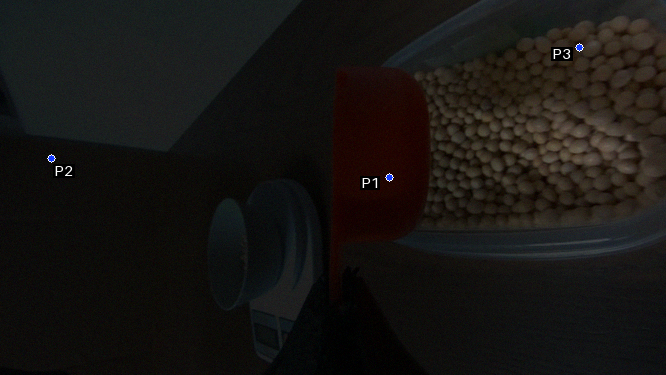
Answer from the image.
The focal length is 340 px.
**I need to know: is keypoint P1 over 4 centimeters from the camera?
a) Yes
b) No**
a)

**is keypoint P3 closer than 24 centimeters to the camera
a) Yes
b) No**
a)

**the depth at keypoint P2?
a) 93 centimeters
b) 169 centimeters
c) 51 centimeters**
a)

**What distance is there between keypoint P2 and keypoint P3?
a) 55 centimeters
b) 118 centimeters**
b)

